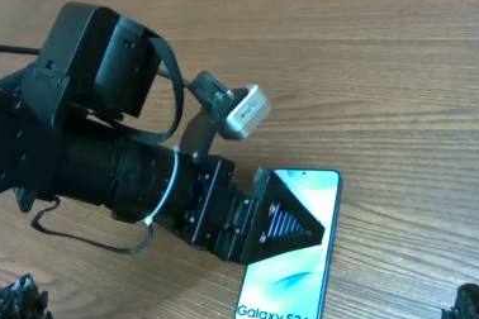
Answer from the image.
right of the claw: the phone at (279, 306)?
yes
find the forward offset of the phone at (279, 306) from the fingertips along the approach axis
roughly 194 mm
